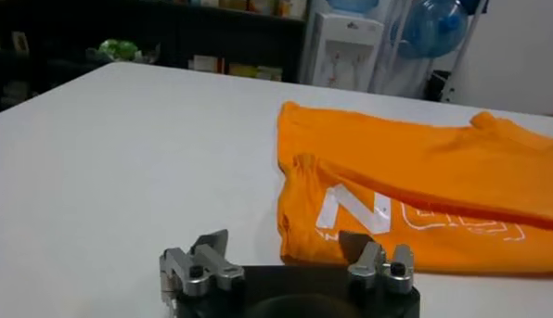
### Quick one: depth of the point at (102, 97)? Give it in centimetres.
The estimated depth of the point at (102, 97) from the camera is 42.9 centimetres.

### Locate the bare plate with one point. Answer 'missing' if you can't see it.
missing

